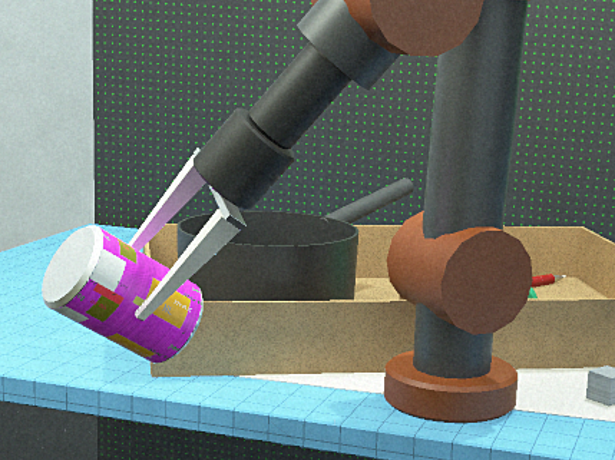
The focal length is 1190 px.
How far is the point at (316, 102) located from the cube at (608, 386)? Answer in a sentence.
The 3D distance between the point at (316, 102) and the cube at (608, 386) comes to 42.7 cm.
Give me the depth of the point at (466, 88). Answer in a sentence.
From the look of it, the point at (466, 88) is 103.4 cm from the camera.
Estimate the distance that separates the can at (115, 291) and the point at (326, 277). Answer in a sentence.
The segment joining the can at (115, 291) and the point at (326, 277) has a length of 36.6 cm.
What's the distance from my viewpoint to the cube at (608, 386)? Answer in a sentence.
Relative to the camera, the cube at (608, 386) sits at a depth of 111.8 cm.
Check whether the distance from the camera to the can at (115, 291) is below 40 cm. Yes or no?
No
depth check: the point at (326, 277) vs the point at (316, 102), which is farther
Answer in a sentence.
In terms of distance to the camera, between the point at (326, 277) and the point at (316, 102) the larger belongs to the point at (326, 277).
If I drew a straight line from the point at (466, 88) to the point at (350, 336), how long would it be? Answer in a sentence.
Measured in 3D, the distance from the point at (466, 88) to the point at (350, 336) is 29.5 cm.
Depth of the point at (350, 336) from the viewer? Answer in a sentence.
Seen from the camera, the point at (350, 336) lies at a depth of 119.3 cm.
